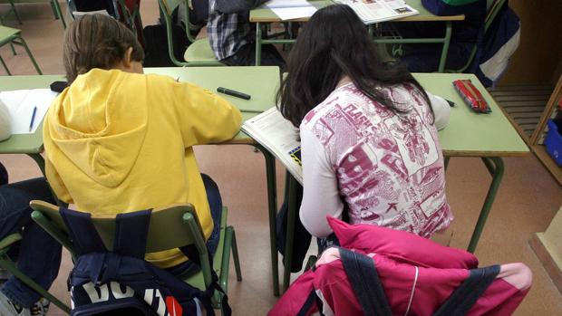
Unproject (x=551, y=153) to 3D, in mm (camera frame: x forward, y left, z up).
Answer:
(2166, -1535, 26)

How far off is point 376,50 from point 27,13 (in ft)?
16.4

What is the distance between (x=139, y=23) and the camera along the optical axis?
3.34 metres

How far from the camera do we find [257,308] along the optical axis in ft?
5.02

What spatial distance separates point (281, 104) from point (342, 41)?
0.25 meters

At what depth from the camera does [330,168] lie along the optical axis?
91 cm

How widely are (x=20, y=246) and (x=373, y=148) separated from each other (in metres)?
1.16

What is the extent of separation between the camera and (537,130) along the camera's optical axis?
7.39 ft

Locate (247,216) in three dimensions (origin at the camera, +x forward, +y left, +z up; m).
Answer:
(1.91, 0.17, -0.29)

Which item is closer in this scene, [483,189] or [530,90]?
[483,189]

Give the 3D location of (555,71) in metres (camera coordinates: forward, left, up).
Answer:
(2.88, -2.06, 0.66)

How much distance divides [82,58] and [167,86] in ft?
0.86

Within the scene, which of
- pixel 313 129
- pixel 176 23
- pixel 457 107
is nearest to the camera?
pixel 313 129

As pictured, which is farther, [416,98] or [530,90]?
[530,90]

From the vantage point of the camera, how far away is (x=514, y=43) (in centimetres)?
218

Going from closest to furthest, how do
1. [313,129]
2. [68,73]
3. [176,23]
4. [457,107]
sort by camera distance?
[313,129] → [68,73] → [457,107] → [176,23]

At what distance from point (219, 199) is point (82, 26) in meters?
0.67

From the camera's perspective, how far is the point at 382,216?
36.2 inches

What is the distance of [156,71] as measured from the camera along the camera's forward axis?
5.06 feet

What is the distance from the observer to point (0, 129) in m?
1.13

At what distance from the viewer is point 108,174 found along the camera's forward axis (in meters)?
0.84

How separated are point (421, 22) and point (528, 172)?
1084mm
